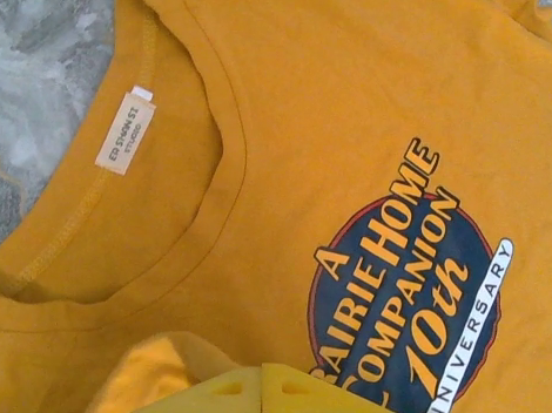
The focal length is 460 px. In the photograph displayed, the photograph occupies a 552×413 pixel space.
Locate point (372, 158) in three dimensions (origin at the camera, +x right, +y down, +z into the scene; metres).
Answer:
(0.063, -0.031, 0.304)

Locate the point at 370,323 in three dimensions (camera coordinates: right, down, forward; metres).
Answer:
(0.061, 0.076, 0.302)

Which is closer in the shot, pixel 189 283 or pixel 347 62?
pixel 189 283

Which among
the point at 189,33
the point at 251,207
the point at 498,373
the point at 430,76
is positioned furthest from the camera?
the point at 498,373

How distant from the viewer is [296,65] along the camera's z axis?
0.281 m

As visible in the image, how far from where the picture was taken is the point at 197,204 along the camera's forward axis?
0.257 m

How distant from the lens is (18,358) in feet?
0.716

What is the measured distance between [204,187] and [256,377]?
0.607 feet

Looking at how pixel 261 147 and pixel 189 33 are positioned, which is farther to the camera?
pixel 261 147

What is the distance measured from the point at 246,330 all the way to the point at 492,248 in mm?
197

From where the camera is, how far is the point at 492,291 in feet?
1.131

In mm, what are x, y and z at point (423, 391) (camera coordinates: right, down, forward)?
(102, 128, 320)

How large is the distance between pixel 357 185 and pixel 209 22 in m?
0.133

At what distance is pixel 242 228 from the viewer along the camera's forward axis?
26.7 cm

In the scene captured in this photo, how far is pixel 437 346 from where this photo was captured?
32.5 cm

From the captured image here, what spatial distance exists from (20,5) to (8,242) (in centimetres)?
11.7

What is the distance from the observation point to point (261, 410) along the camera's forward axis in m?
0.070

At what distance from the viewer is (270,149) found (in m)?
0.274

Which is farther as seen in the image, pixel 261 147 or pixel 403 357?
pixel 403 357

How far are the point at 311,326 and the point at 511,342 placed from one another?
0.173 metres

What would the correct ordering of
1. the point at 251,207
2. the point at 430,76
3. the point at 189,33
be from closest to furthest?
1. the point at 189,33
2. the point at 251,207
3. the point at 430,76

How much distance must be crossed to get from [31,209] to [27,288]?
0.039 m

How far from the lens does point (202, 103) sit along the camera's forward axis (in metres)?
0.256
